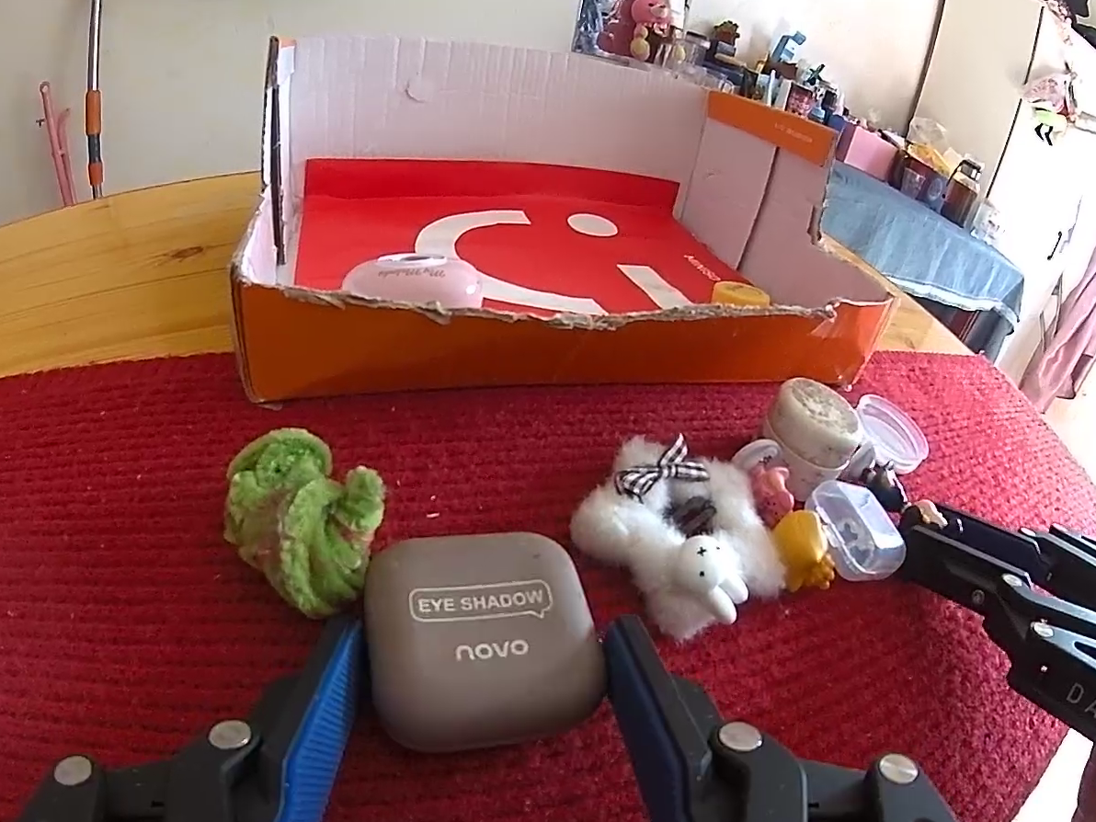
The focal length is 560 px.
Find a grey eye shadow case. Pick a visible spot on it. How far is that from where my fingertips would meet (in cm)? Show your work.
Where the fingertips would meet: pixel (483, 632), depth ≈ 13.1 cm
Grey eye shadow case: pixel (481, 639), depth ≈ 10.9 cm
Forward = object depth - fingertip depth = 10.9 - 13.1 = -2.2 cm
Right of the fingertips ≈ 0.0 cm
Down from the fingertips ≈ -0.4 cm
Distance = √(forward² + right² + down²) = √((-2.2)² + 0.0² + (-0.4)²) = 2.2 cm
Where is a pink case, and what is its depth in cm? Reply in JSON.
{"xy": [412, 280], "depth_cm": 18.1}
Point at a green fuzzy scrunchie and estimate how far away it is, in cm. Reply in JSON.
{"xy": [304, 519], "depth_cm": 11.5}
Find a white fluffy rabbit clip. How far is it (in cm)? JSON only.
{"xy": [677, 538], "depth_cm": 14.0}
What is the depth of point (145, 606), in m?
0.12
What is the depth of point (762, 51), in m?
1.04
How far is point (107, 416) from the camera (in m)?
0.16
